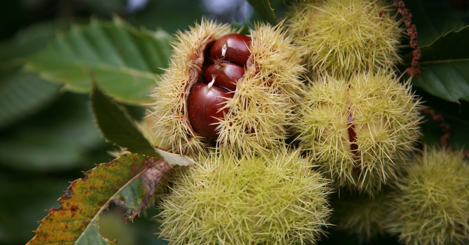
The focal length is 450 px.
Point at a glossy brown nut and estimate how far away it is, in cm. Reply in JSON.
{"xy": [206, 108], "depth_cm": 20.1}
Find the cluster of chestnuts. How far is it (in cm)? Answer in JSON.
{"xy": [217, 83], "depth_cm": 20.6}
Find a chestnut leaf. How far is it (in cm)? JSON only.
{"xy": [106, 59], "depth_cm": 33.0}
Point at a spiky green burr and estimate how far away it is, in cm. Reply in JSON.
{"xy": [246, 201], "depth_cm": 18.9}
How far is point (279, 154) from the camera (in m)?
0.20
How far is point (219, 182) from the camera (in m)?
0.19
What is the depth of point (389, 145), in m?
0.20
